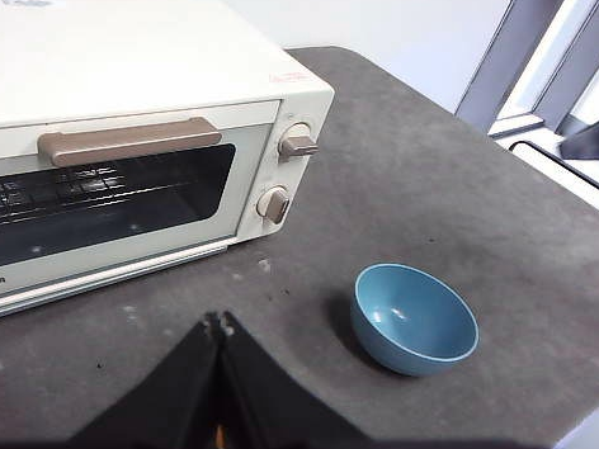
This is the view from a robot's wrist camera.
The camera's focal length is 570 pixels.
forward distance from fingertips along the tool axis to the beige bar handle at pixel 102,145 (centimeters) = 28.2
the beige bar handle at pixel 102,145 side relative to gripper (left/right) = left
